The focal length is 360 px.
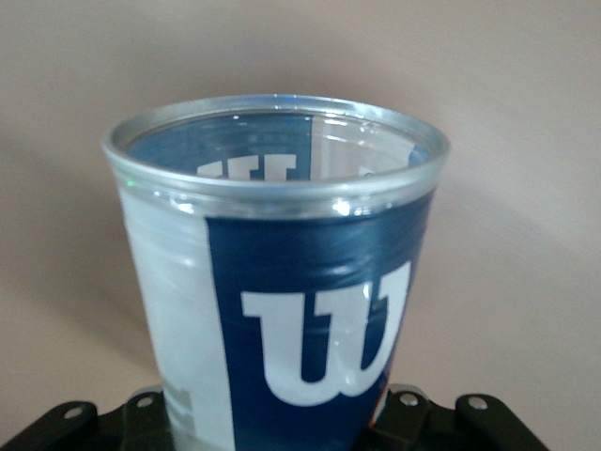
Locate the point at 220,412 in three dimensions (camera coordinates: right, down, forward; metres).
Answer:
(-0.021, 0.047, 0.091)

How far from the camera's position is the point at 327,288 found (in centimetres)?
9.2

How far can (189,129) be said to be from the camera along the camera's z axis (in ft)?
0.524

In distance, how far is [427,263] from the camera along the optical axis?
0.680ft

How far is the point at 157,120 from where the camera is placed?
156 millimetres

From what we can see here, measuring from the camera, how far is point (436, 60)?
0.586 feet

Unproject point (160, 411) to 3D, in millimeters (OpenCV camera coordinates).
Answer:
(-42, 54, 106)

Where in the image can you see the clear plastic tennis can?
(277, 282)

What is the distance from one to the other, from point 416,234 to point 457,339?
0.259 feet

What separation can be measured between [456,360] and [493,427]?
0.139 metres

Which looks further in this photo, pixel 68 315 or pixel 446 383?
pixel 68 315

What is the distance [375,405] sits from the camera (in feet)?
0.343

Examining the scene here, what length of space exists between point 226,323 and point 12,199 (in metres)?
0.241

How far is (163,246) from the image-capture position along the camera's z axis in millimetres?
93

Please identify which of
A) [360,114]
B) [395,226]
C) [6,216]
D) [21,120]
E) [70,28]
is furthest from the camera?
[6,216]

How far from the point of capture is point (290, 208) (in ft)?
0.288

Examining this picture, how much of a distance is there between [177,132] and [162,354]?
0.310ft

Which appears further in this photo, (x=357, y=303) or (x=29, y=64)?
(x=29, y=64)
